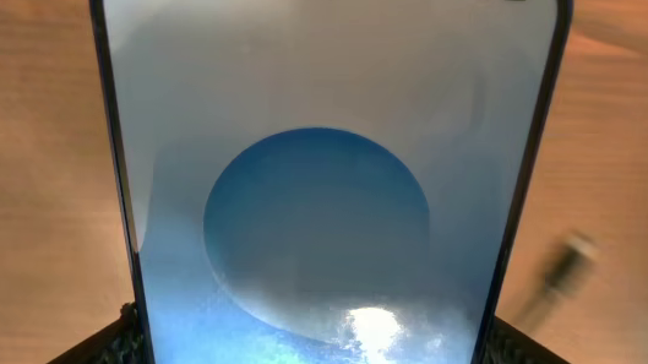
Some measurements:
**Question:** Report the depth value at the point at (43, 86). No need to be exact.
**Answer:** Around 6 inches

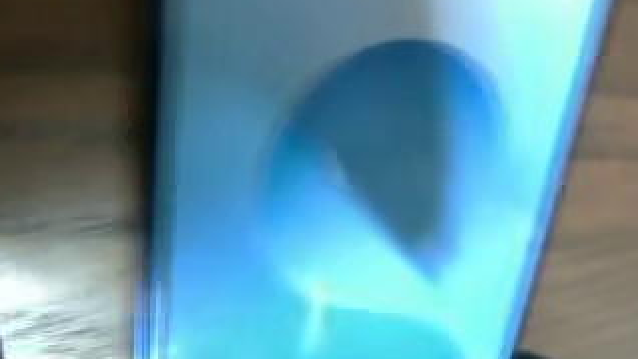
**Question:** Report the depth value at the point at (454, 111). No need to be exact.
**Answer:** Around 4 inches

